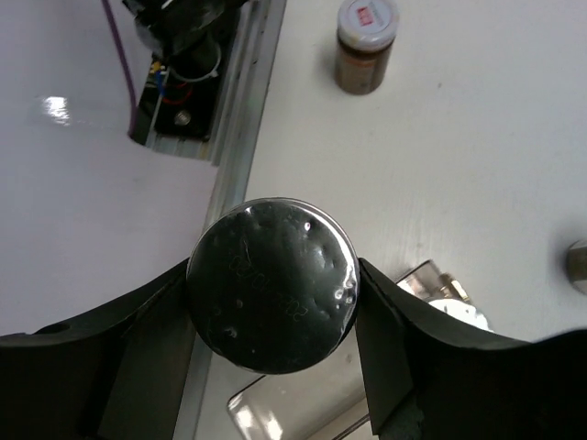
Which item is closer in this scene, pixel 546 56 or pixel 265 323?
pixel 265 323

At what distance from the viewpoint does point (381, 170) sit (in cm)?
41.5

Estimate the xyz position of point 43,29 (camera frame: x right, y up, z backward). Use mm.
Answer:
(-346, 271, -492)

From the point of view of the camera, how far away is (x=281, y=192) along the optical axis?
1.373 feet

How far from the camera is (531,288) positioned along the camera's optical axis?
1.230ft

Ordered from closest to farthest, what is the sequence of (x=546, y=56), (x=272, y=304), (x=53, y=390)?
1. (x=53, y=390)
2. (x=272, y=304)
3. (x=546, y=56)

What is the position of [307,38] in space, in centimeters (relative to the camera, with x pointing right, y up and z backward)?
(1.8, 24.3, -46.2)

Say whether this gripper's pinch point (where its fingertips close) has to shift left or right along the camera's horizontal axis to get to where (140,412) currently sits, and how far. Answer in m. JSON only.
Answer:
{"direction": "left", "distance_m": 0.031}

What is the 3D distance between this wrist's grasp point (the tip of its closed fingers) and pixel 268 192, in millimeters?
277

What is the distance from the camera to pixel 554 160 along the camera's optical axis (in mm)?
403

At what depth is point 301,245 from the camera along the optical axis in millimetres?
112

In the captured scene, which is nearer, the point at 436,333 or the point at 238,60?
the point at 436,333

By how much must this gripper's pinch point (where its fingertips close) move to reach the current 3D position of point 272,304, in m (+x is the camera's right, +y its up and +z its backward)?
(0.000, -0.008, 0.037)

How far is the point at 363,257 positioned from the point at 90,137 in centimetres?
36.8

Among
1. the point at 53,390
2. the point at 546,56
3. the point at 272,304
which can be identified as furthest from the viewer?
the point at 546,56

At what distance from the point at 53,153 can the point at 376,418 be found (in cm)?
49.5

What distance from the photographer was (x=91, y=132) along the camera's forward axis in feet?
1.478

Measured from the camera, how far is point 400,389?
84 millimetres

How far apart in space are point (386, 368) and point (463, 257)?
33.1 centimetres

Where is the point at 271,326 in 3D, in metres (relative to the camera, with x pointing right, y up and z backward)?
(-0.007, -0.032, -0.113)

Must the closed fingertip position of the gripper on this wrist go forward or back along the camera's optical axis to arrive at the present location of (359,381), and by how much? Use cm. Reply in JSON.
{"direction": "forward", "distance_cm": 21.8}

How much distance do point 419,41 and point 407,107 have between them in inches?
3.71

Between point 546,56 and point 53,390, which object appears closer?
point 53,390

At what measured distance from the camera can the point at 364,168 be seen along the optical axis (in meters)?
0.417

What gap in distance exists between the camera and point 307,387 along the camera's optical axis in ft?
1.212

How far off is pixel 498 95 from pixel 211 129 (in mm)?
348

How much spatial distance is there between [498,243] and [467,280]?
0.055 metres
